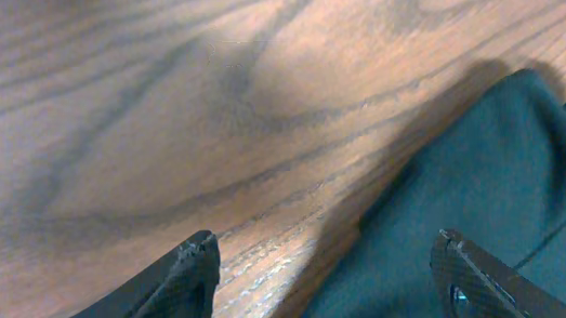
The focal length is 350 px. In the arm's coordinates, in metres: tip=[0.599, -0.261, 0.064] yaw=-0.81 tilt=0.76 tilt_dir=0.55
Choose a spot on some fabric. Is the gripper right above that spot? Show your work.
Fabric: pixel (542, 176)
Spot straight below the gripper: (296, 239)
Gap right in the image ~ 0.118 m
Gap up in the image ~ 0.030 m
Image right, in the arm's axes = (cos(yaw), sin(yaw)) = (cos(-0.81), sin(-0.81)) = (0.689, -0.724)
Image up, in the arm's axes = (-sin(yaw), cos(yaw)) = (0.724, 0.689)
Move = gap right * image right + gap up * image up = 0.118 * (0.689, -0.724) + 0.030 * (0.724, 0.689) = (0.103, -0.065) m
New position = tip + move = (0.599, -0.261) + (0.103, -0.065) = (0.702, -0.326) m
Distance to move = sqrt(0.103**2 + (-0.065)**2) = 0.122 m
Lined up (within 0.02 m)? 0.122 >= 0.02, so no
